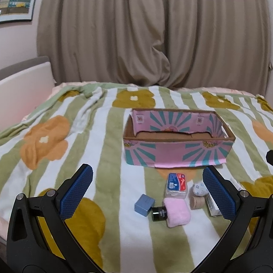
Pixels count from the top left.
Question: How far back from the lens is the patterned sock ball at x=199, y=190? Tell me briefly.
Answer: Looks like 10.3 inches.

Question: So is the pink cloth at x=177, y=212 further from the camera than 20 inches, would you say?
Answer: No

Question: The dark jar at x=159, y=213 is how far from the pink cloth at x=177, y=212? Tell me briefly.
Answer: About 1.5 inches, straight-line.

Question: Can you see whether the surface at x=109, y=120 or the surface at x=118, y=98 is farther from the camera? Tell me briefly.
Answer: The surface at x=118, y=98 is further.

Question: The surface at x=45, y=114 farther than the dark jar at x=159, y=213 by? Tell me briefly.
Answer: Just about 10.8 inches.

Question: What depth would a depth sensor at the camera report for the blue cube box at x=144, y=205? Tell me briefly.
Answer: It's roughly 10.3 inches from the lens.

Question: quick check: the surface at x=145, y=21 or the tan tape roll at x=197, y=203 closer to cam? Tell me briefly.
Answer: The nearer one is the tan tape roll at x=197, y=203.

